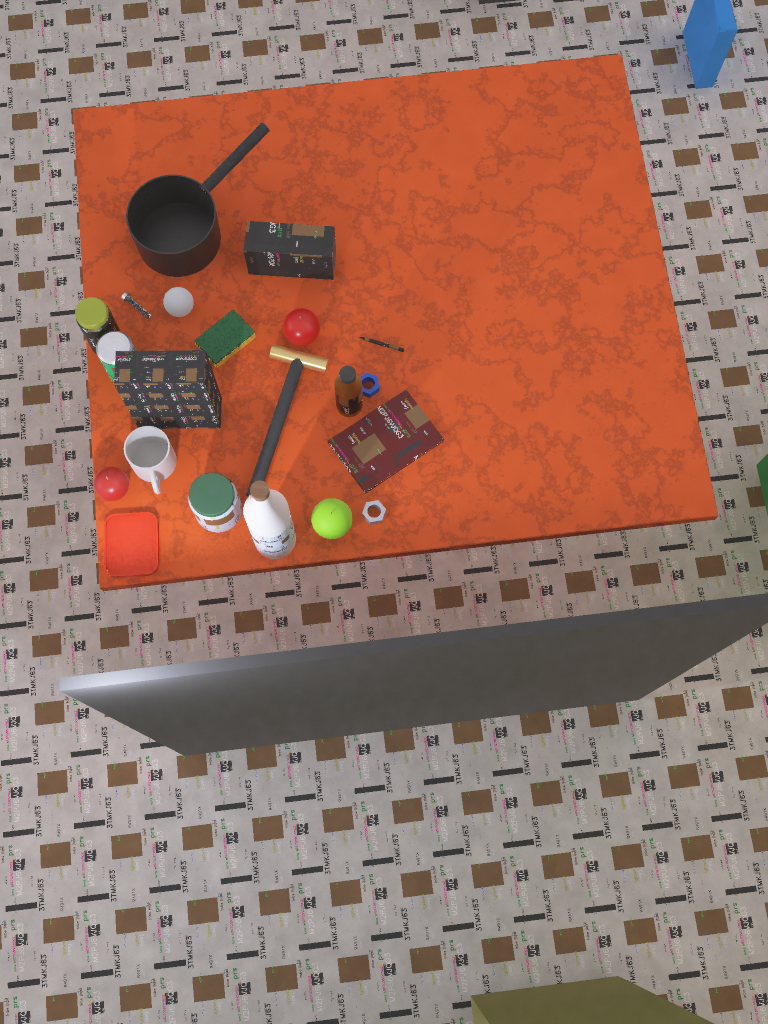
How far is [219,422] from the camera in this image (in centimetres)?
218.8

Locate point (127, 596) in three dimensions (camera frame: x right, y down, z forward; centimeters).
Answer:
(-66.8, 22.0, 306.6)

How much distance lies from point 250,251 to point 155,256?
7.17 inches

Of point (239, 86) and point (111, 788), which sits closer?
point (111, 788)

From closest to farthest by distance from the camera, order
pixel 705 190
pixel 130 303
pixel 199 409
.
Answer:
pixel 199 409 → pixel 130 303 → pixel 705 190

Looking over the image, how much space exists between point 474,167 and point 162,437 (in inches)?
32.92

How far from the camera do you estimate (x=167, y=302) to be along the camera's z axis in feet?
7.315

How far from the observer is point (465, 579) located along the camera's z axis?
3.084m

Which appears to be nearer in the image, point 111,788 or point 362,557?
point 362,557

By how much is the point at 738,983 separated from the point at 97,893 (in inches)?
61.22

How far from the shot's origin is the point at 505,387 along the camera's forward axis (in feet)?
7.339

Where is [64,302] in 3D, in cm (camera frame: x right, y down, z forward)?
(-89.5, -58.7, 330.1)

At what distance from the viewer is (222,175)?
2252 millimetres

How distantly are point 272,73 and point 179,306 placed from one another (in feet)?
5.197

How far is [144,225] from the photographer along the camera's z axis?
232.5 centimetres

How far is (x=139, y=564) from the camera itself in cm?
213.3

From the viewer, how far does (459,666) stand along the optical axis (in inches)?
81.03
